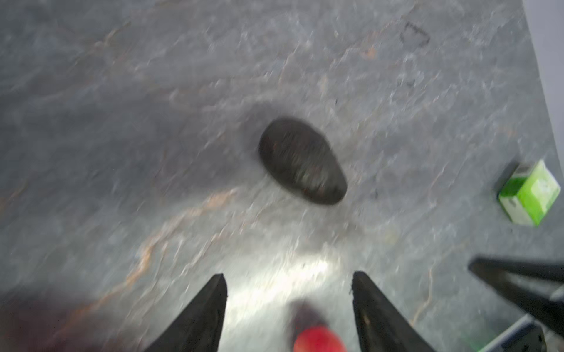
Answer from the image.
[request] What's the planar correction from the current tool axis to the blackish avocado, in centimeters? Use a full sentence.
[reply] The alignment correction needed for the blackish avocado in the gripper's own frame is 1.4 centimeters right and 2.7 centimeters up.
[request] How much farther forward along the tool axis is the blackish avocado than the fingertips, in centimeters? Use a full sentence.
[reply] Along the tool axis, the blackish avocado sits beyond the tool tip by 8.6 centimeters.
